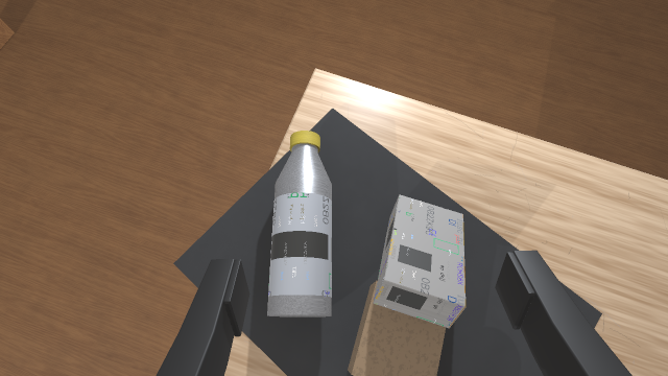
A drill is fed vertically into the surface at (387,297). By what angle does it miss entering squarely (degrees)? 62 deg
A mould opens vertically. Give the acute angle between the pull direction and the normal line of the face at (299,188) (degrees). 7 deg
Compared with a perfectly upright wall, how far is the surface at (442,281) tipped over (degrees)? 62 deg
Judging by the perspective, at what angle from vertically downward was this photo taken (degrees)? 21 deg
